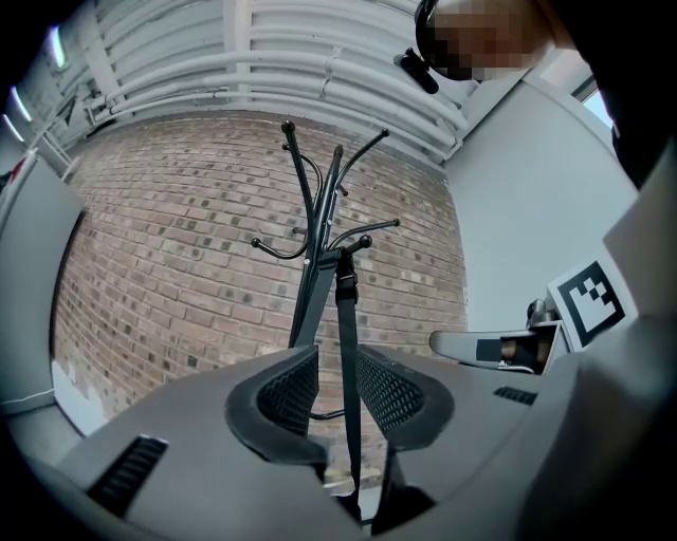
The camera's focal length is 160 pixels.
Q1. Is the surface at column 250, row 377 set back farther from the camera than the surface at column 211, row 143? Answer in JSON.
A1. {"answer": false}

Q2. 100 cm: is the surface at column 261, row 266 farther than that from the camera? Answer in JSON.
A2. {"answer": false}

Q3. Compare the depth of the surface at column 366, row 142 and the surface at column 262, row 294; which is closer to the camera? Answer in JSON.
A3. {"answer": "surface at column 262, row 294"}

